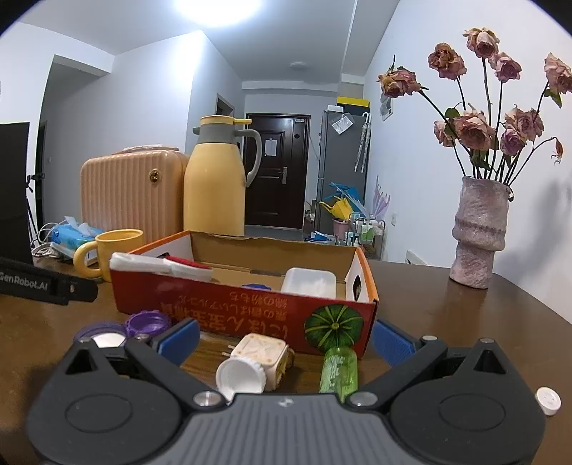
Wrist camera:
Q: Depth reading at the spot at pixel (397, 150)? Measure in feet. Reply in plain English.
A: 5.9 ft.
Q: which one closer to camera, the spot at pixel (206, 112) or the spot at pixel (445, 315)? Reply in plain English.
A: The nearer one is the spot at pixel (445, 315).
Q: How far does the spot at pixel (290, 141) sit from the spot at pixel (397, 150)? Measure in feet. Reply in plain English.
A: The distance is about 10.2 ft.
Q: Depth to the spot at pixel (288, 230), please. Measure in feet. Reply in plain English.
A: It's 15.5 ft away.
Q: Find the distance between the spot at pixel (429, 186) and the camera. Measure in feet. Reply in plain English.
A: It's 4.1 ft away.
Q: Which is farther out, the spot at pixel (290, 141) or the spot at pixel (108, 126)? Reply in plain English.
A: The spot at pixel (290, 141) lies farther out.
Q: I need the actual distance from the spot at pixel (206, 112) to the spot at pixel (288, 230), not the on-screen one. Measure in feet. Reply in plain English.
A: They're about 8.2 ft apart.
